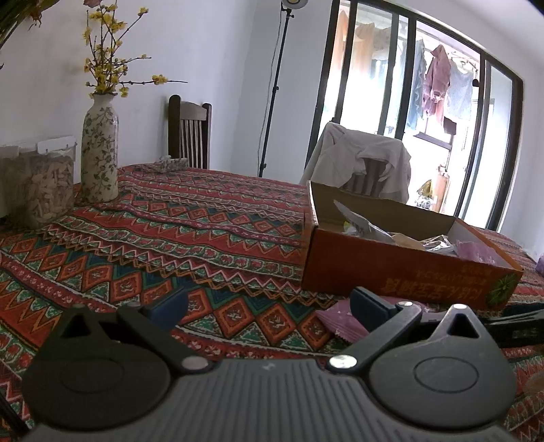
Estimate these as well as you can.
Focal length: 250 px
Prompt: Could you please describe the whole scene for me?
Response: A table covered with a dark red patterned cloth holds a reddish-brown open box with several items inside, and a purple packet lies in front of it. Behind the table are a chair with a light cloth draped over it, a tall vase of yellow flowers, and a large window with laundry hanging outside. Black gripper parts are visible along the bottom of the view.

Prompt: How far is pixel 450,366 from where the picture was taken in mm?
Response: 48 mm

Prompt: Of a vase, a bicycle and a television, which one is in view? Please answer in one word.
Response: Vase

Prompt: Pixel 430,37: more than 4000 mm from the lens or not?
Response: no

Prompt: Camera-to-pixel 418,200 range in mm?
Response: 3545 mm

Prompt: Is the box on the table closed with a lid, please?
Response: No, the box is open at the top.

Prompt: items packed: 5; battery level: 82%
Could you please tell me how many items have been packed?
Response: 5 items

